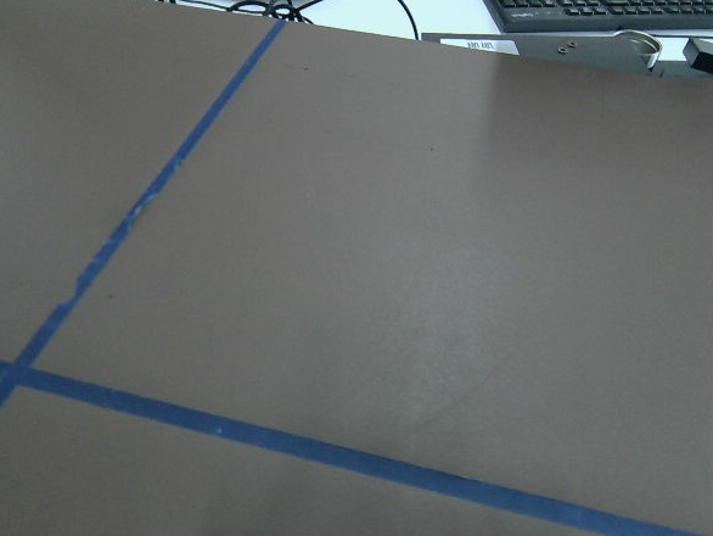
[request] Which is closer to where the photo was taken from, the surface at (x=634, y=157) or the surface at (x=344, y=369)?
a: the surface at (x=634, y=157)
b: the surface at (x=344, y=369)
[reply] b: the surface at (x=344, y=369)
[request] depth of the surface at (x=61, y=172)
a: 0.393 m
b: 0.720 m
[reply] a: 0.393 m
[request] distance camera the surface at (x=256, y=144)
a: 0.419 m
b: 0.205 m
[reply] a: 0.419 m
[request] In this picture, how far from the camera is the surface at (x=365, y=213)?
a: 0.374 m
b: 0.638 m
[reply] a: 0.374 m
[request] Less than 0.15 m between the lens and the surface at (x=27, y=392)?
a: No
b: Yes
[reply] a: No
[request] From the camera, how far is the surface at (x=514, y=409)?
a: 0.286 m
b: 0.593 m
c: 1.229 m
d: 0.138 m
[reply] a: 0.286 m
